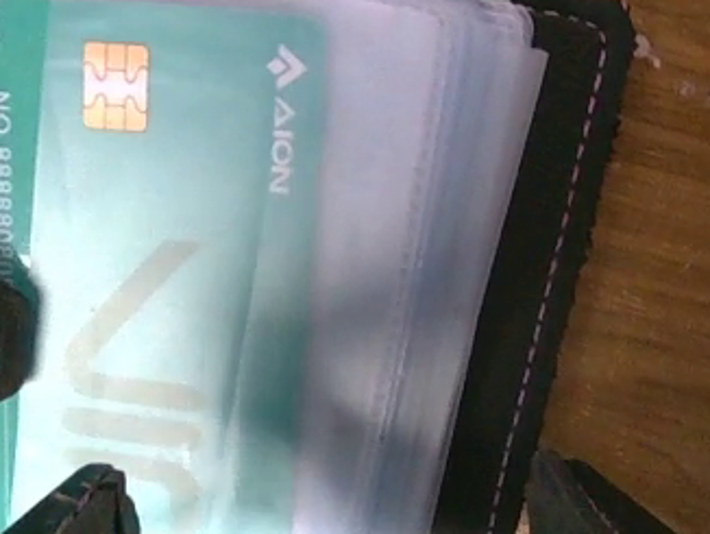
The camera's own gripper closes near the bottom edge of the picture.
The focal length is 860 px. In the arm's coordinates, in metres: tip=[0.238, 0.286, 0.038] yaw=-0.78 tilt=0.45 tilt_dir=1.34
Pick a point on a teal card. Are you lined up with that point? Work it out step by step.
Teal card: pixel (120, 149)
Where the gripper would land: (362, 465)
Gap right in the image: about -0.030 m
Gap up in the image: about 0.040 m
Image right, in the arm's axes = (cos(yaw), sin(yaw)) = (cos(-0.78), sin(-0.78)) = (0.711, -0.703)
Image up, in the arm's axes = (-sin(yaw), cos(yaw)) = (0.703, 0.711)
Move = gap right * image right + gap up * image up = -0.030 * (0.711, -0.703) + 0.040 * (0.703, 0.711) = (0.007, 0.050) m
New position = tip + move = (0.238, 0.286) + (0.007, 0.050) = (0.245, 0.336) m
Length of the move = sqrt(0.007^2 + 0.050^2) = 0.050 m
Lined up (within 0.02 m)? 0.050 >= 0.02, so no
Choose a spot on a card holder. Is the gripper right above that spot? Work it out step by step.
Card holder: pixel (584, 35)
Where the gripper would land: (362, 465)
Gap right in the image: about 0.028 m
Gap up in the image: about 0.054 m
Image right, in the arm's axes = (cos(yaw), sin(yaw)) = (cos(-0.78), sin(-0.78)) = (0.711, -0.703)
Image up, in the arm's axes = (-sin(yaw), cos(yaw)) = (0.703, 0.711)
Move = gap right * image right + gap up * image up = 0.028 * (0.711, -0.703) + 0.054 * (0.703, 0.711) = (0.058, 0.019) m
New position = tip + move = (0.238, 0.286) + (0.058, 0.019) = (0.296, 0.305) m
Length of the move = sqrt(0.058^2 + 0.019^2) = 0.061 m
Lined up (within 0.02 m)? 0.061 >= 0.02, so no
